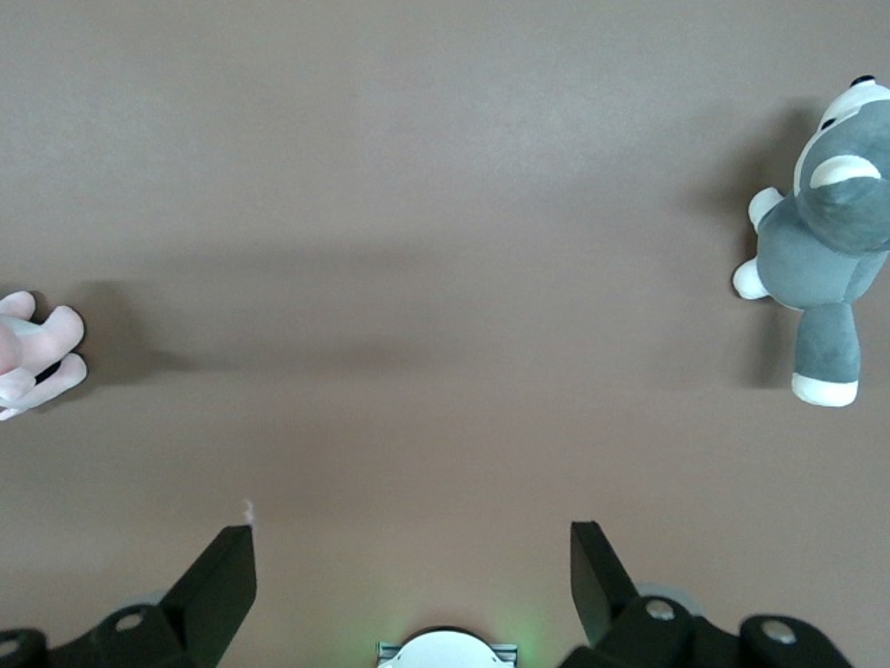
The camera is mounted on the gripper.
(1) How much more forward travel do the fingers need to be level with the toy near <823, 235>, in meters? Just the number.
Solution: 0.290
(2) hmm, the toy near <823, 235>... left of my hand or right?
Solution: right
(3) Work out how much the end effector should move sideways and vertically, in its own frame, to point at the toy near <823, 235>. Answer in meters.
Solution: 0.325 right / 0.110 up
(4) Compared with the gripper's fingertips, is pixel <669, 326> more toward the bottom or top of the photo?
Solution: top
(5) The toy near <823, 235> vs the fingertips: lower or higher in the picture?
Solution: higher
